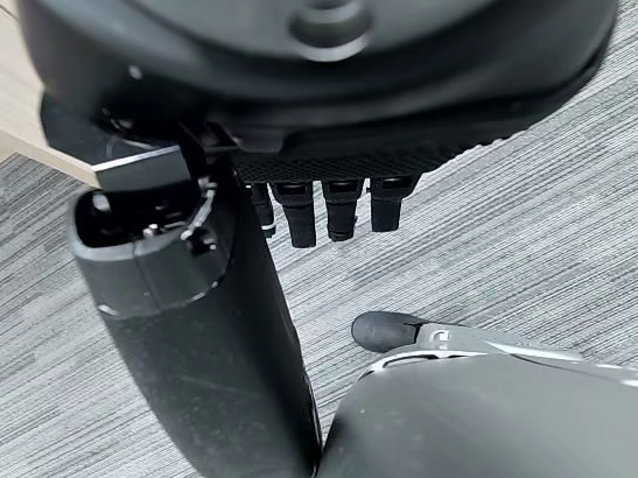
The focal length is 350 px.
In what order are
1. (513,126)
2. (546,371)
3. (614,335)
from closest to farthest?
(513,126)
(546,371)
(614,335)

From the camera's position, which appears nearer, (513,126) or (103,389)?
(513,126)

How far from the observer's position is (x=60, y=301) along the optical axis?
0.745 m

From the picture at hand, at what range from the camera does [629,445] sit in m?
0.073

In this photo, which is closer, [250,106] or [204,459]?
[250,106]

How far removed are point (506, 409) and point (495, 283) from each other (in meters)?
0.561

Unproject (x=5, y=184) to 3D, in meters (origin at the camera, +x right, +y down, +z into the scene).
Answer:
(-0.788, -0.136, 0.855)

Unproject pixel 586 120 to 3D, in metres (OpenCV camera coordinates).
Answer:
(0.429, -0.189, 0.612)

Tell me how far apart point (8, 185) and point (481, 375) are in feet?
3.698

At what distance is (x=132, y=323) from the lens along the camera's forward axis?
5.8cm

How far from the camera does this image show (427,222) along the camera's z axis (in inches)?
24.54

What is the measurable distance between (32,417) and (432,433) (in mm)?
975

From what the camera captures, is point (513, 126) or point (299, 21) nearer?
point (299, 21)

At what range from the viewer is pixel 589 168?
597 mm

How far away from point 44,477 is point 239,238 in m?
0.975

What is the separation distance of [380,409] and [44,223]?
0.971 metres

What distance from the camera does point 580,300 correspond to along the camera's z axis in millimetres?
565

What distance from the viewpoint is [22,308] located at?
77.0 cm

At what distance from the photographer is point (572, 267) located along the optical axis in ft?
1.887

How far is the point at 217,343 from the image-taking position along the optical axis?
0.206 ft

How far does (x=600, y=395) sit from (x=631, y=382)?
1.5 centimetres

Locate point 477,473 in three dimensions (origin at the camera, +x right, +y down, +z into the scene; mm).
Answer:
(33, 49, 72)

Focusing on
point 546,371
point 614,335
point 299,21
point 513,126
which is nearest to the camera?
point 299,21
